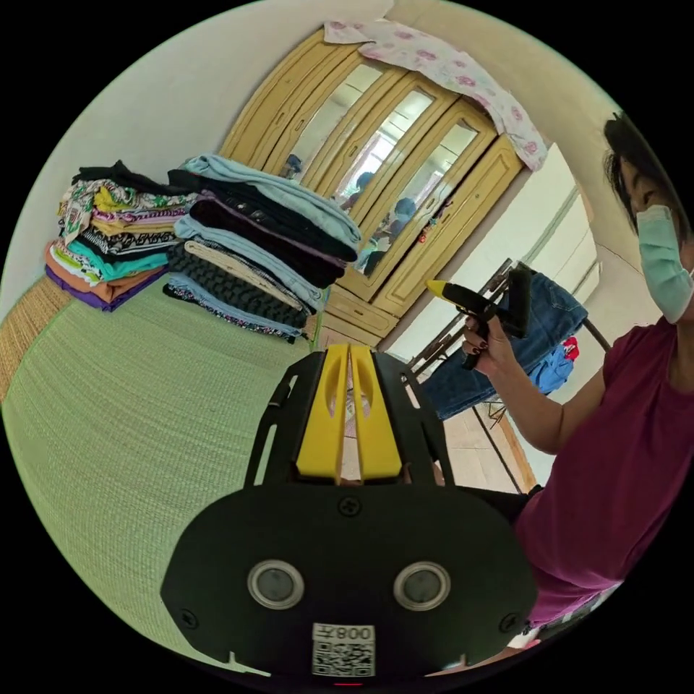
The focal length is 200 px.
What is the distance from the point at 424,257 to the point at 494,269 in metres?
0.68

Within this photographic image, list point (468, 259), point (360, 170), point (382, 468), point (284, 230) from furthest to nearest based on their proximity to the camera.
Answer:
1. point (468, 259)
2. point (360, 170)
3. point (284, 230)
4. point (382, 468)

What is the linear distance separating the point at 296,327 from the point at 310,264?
20.7 centimetres

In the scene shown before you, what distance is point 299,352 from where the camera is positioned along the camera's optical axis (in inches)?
26.65

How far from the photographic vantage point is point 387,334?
238.8 cm

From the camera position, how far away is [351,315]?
2099 mm

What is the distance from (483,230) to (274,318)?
6.448 feet

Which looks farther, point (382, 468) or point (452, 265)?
point (452, 265)

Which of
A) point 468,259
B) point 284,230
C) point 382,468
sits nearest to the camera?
point 382,468

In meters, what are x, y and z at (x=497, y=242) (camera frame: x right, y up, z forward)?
(1.340, 1.011, 1.396)

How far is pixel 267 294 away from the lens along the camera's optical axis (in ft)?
1.86

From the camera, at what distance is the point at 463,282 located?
1694 mm

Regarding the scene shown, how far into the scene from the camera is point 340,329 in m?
2.21

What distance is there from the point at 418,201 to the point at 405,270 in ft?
2.08

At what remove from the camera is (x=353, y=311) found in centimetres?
206.1

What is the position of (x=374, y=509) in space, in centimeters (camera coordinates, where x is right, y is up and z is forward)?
(0.7, -4.3, 4.6)

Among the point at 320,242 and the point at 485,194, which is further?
the point at 485,194

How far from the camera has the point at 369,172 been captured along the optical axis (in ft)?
3.84

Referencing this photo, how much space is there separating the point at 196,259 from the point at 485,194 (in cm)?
210.7

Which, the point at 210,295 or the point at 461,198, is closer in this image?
the point at 210,295

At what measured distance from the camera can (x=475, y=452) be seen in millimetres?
2292

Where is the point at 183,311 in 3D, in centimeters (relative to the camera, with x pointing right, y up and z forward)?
(-53.2, 13.6, 51.5)

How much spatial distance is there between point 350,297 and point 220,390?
5.429 ft
